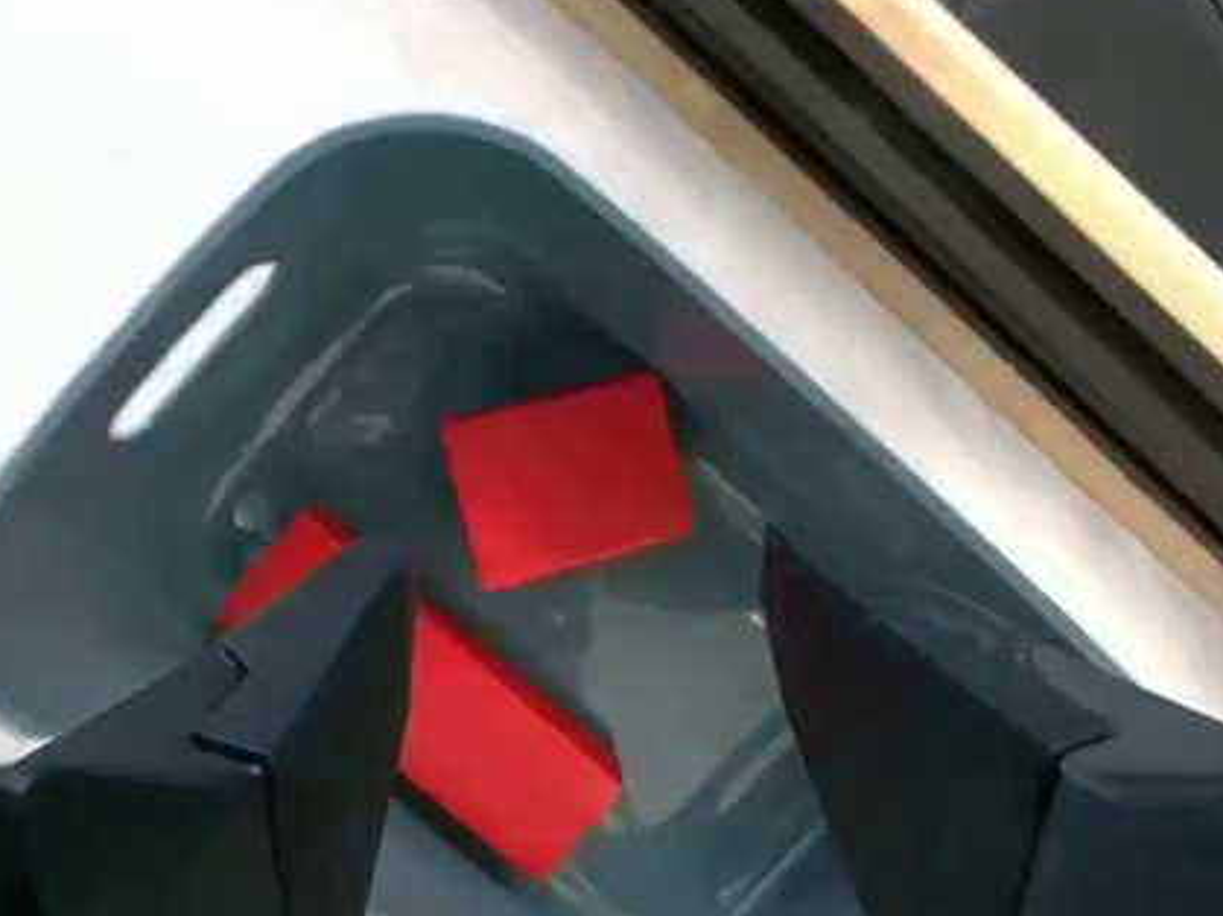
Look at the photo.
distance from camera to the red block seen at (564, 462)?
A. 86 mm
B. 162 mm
B

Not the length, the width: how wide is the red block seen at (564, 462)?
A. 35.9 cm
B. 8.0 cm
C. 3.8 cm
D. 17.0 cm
C

